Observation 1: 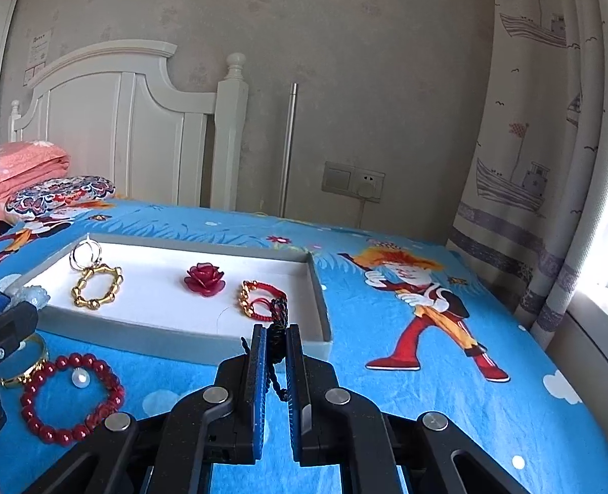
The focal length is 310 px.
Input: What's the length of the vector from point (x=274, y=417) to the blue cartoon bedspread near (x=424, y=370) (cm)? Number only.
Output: 14.0
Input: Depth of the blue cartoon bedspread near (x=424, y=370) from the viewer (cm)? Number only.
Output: 24.5
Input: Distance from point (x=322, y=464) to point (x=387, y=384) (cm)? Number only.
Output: 17.9
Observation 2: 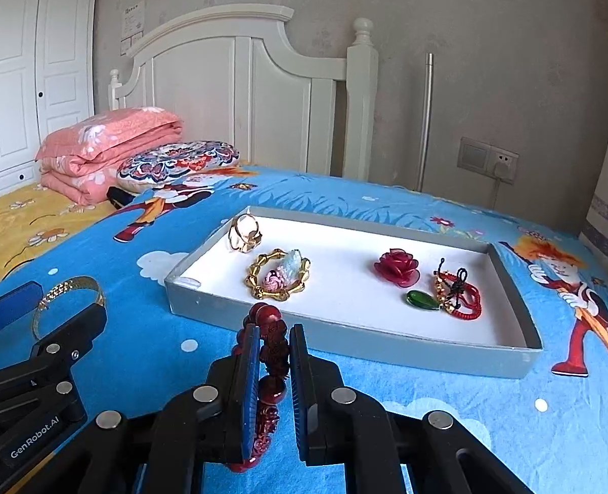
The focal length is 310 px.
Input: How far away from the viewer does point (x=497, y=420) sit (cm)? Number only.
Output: 15.6
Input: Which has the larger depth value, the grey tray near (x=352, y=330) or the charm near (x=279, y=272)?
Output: charm
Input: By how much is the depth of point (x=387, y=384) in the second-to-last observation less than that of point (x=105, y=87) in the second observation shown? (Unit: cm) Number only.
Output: 135.2
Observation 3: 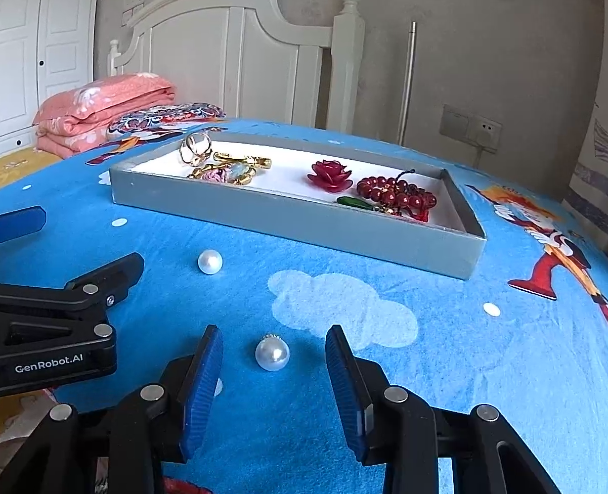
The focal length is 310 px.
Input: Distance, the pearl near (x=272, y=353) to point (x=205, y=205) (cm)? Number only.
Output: 13.5
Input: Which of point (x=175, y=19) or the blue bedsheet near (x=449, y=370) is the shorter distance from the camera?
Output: blue bedsheet near (x=449, y=370)
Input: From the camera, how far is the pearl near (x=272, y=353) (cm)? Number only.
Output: 11.7
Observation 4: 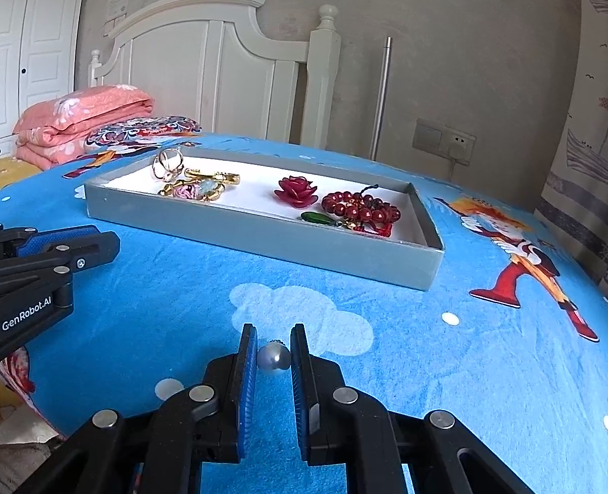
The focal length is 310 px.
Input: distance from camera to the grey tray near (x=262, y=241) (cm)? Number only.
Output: 21.2
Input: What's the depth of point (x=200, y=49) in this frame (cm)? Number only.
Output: 98.6
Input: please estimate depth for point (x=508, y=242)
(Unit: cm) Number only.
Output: 32.9
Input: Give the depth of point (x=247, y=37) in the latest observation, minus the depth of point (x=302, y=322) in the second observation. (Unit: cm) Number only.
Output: 68.6
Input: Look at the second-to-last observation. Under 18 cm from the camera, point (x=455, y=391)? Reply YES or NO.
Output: YES
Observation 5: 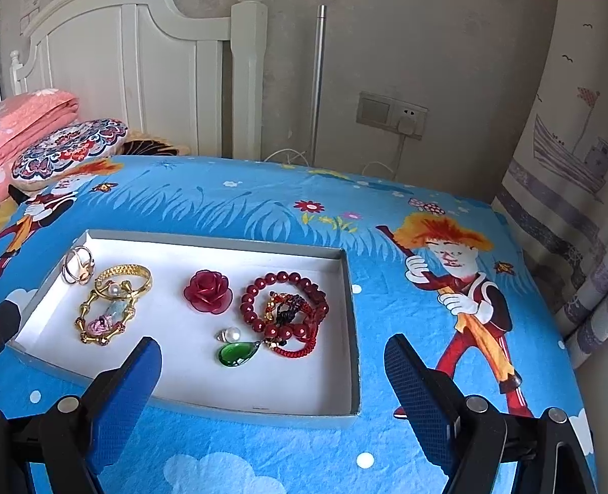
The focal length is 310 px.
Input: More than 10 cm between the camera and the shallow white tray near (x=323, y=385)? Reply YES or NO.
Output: YES
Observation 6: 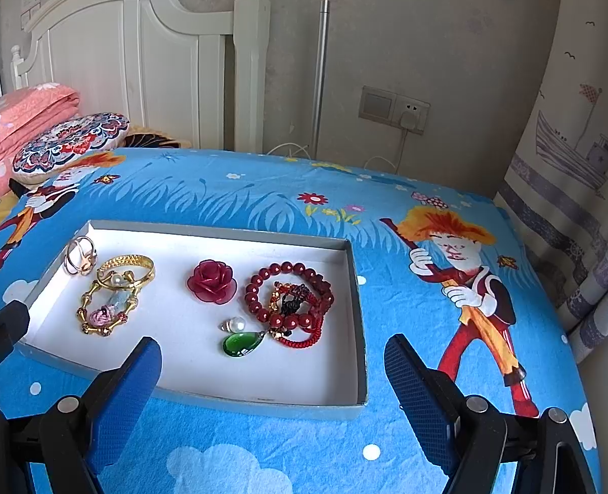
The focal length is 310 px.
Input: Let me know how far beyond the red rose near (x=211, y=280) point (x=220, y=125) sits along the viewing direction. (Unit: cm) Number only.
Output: 59.7
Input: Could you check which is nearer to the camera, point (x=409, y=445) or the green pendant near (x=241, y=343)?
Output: point (x=409, y=445)
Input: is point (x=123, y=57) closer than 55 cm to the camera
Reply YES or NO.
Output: NO
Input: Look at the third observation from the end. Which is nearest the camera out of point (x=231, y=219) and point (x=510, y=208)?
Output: point (x=231, y=219)
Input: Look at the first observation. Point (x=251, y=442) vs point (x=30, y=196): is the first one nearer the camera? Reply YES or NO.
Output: YES
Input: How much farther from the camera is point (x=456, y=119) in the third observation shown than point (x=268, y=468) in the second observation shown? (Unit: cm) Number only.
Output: 61.6
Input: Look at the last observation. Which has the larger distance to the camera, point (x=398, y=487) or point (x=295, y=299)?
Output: point (x=295, y=299)
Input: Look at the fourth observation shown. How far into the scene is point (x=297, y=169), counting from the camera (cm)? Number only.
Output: 35.7
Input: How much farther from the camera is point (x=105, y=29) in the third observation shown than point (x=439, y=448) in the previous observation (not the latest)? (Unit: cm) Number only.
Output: 134.1
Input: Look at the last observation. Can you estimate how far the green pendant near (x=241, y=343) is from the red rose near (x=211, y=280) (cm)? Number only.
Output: 6.2
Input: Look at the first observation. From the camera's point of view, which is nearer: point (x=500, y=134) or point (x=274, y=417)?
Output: point (x=274, y=417)
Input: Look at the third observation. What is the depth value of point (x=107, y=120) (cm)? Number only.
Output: 95.3
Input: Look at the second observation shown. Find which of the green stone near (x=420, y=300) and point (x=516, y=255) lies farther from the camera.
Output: point (x=516, y=255)
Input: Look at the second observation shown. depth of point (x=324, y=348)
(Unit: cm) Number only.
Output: 21.2
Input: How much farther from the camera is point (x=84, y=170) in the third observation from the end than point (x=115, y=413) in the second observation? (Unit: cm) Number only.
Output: 30.2
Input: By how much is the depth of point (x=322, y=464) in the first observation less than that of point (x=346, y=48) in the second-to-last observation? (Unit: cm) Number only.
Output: 60.5
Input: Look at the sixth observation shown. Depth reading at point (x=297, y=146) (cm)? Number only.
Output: 86.2
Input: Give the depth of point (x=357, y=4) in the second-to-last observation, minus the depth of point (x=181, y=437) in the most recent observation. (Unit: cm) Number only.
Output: 41.8
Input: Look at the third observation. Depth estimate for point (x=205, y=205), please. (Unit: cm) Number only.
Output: 21.4
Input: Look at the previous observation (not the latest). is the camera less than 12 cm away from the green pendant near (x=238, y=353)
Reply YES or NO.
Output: NO
